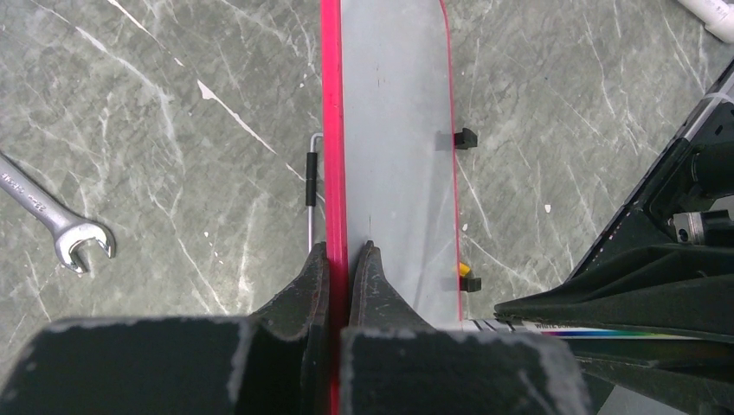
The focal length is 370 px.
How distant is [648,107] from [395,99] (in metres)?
0.444

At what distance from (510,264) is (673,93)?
0.324 m

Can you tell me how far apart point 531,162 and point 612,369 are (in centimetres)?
32.3

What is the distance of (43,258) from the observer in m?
0.322

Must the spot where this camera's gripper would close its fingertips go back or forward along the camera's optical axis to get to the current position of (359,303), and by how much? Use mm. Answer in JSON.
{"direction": "back", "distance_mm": 63}

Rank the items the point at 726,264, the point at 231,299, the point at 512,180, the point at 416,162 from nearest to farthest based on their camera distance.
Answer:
the point at 726,264 → the point at 416,162 → the point at 231,299 → the point at 512,180

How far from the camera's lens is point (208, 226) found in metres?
0.351

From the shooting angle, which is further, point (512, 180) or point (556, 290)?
point (512, 180)

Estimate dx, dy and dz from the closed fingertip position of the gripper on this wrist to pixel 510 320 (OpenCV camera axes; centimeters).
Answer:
(7.4, 3.5, 2.6)

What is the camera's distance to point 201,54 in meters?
0.359

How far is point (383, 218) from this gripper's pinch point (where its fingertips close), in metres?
0.028

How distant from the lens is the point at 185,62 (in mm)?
356

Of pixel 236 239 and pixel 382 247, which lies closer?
pixel 382 247

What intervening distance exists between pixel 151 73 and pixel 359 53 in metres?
0.288

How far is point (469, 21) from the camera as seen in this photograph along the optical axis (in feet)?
1.385

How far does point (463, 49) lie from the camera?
0.418m

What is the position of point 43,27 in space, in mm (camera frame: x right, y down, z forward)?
(-289, -164, 332)

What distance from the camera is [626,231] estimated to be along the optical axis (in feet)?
1.471

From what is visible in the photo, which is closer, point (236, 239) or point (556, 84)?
point (236, 239)

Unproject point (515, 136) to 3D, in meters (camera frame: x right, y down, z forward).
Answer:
(0.171, -0.084, 0.425)

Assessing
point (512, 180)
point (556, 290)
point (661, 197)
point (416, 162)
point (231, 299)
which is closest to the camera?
point (556, 290)

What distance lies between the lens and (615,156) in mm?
453

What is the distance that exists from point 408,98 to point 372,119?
72 mm

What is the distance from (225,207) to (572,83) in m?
0.421

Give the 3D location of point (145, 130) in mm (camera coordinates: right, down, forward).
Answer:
(-205, -74, 345)

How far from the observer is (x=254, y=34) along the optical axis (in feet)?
1.216

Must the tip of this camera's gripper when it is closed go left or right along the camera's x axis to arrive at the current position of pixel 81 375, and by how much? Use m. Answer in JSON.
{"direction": "left", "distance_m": 0.017}
